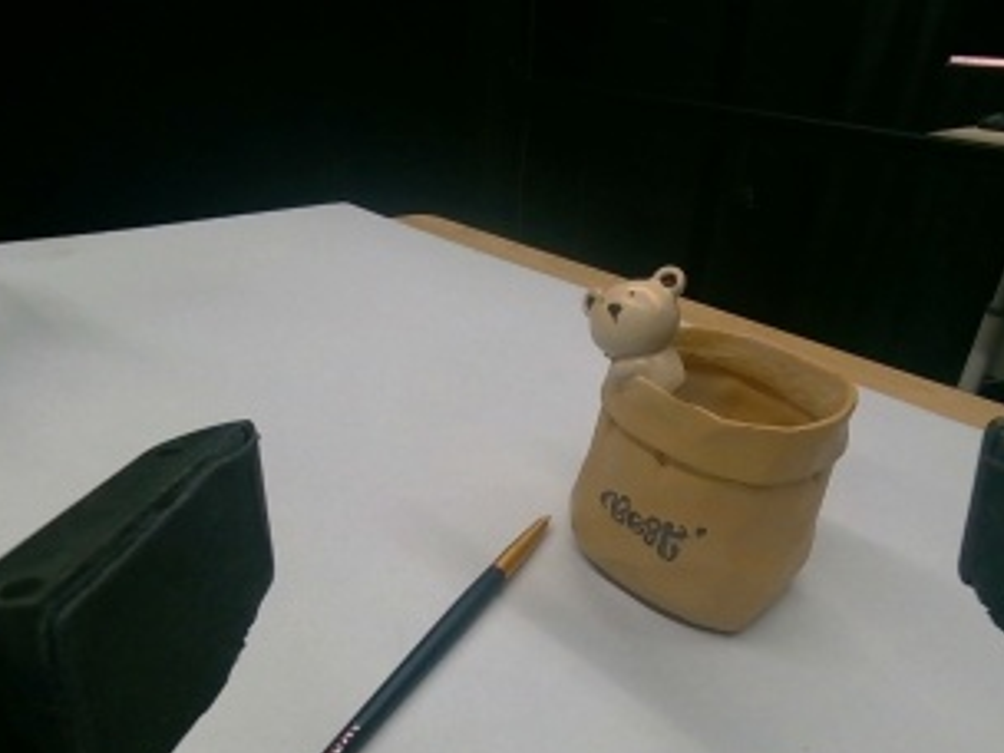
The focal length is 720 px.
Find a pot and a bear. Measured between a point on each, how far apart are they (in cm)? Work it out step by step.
Pot: pixel (708, 483), depth ≈ 20.9 cm
Bear: pixel (639, 325), depth ≈ 21.4 cm
Offset across the image ≈ 5.0 cm
Depth offset = 21.4 − 20.9 = 0.5 cm
Total distance = √(offset across the image² + depth offset²) = √(5.0² + 0.5²) = 5.0 cm
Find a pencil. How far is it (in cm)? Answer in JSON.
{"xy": [427, 652], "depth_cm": 21.0}
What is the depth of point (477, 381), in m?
0.387
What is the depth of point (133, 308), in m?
0.431
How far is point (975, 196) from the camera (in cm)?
176.1
